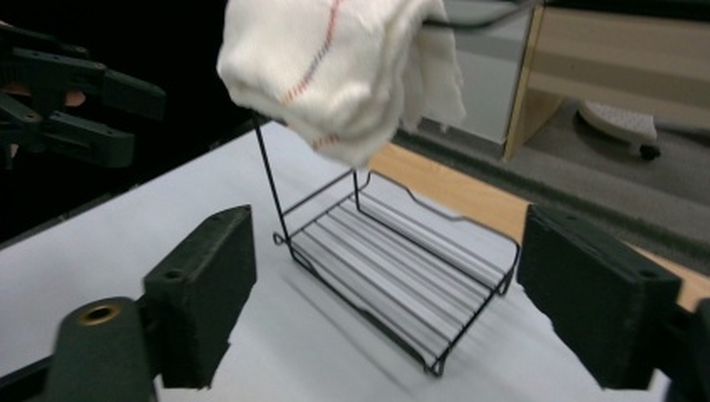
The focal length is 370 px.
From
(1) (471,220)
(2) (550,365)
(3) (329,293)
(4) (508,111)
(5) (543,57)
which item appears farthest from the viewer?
(4) (508,111)

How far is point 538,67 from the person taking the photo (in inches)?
50.46

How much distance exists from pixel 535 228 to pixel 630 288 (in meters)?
0.028

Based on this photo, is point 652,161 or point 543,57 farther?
point 652,161

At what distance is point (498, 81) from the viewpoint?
4.501 ft

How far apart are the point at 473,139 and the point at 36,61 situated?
5.102 feet

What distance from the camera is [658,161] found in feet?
4.710

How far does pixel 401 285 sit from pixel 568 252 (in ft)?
0.993

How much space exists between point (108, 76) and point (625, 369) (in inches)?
12.39

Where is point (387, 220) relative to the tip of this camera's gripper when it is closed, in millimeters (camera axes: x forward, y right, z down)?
(332, 32, 17)

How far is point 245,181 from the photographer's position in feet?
1.725

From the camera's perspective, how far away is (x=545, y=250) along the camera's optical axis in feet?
0.283

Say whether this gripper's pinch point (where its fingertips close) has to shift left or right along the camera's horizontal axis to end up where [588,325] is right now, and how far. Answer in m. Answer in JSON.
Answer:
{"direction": "right", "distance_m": 0.039}

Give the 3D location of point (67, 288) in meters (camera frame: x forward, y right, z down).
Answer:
(0.396, -0.315, 0.097)

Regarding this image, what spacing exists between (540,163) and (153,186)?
1.446 m

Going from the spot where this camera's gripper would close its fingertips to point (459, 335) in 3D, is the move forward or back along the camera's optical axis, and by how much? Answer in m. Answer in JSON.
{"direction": "forward", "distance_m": 0.172}

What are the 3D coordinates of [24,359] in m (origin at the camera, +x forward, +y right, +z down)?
(0.330, -0.301, 0.145)

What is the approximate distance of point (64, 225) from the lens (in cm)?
48.0

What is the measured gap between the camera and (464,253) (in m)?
0.397

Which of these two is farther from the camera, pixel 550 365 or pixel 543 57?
pixel 543 57

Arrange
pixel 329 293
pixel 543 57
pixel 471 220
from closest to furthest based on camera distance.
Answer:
pixel 329 293, pixel 471 220, pixel 543 57

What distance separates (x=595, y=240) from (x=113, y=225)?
1.774 ft

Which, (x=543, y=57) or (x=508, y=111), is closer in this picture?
(x=543, y=57)

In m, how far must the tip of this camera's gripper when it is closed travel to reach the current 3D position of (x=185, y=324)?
0.063

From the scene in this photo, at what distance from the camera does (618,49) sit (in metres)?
1.096

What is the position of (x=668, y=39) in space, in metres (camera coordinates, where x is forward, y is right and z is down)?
(1.007, 0.875, -0.449)

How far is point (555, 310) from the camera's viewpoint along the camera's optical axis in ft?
0.278
